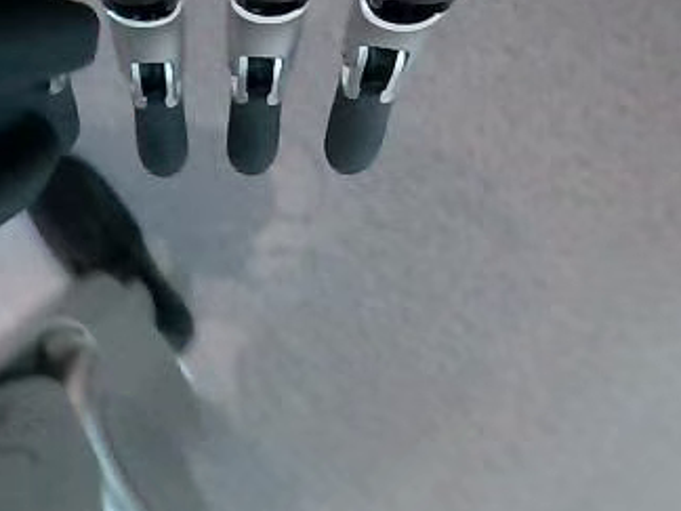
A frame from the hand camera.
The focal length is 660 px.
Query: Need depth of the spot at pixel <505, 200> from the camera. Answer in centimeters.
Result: 58.4 centimeters
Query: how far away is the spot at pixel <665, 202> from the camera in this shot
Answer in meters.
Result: 0.605 meters
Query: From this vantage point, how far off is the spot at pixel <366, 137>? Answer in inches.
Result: 7.8 inches
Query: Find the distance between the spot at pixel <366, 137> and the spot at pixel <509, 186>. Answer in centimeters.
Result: 40.6 centimeters
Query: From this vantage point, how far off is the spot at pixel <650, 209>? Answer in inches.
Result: 23.8 inches
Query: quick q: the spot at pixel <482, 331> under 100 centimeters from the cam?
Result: yep
